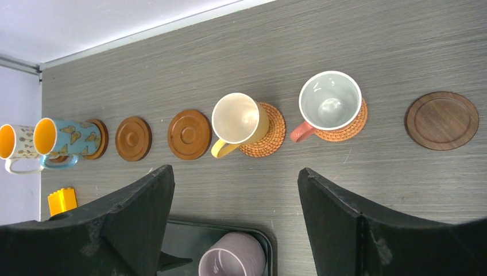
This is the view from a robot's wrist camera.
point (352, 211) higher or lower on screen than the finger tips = lower
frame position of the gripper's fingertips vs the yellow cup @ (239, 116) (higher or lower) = lower
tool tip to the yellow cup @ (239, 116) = 30.4 cm
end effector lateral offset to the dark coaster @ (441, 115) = right by 31.1 cm
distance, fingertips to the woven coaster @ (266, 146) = 33.2 cm
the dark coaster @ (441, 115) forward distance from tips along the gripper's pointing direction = 18.8 cm
